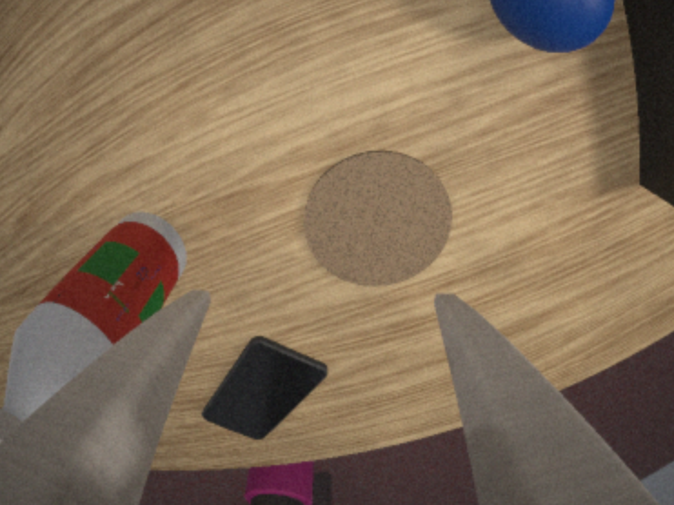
Query: camera to the point at (355, 95) distance pls
In meters, please. Just the number.
Result: 0.194
Query: What is the distance between the coaster at (376, 218) and the bottle at (89, 313), measured point to point? In meters, please. Just the number.
Result: 0.169
Query: Do you think the coaster at (376, 218) or the phone at (262, 387) is closer to the camera?
Result: coaster
Query: Please report the distance between the lens and the bottle at (89, 313). In meters, please. Just the number.
Result: 0.150
Query: depth of the point at (293, 382) relative to the point at (233, 86), how much more
In meters, please. Just the number.
Result: 0.110
Query: Tell me the distance from the camera to the point at (647, 220). In meters, please. Just the number.
Result: 0.233
Query: I need to know which is nearer the camera, the point at (634, 391) or the point at (364, 229).
Result: point at (364, 229)
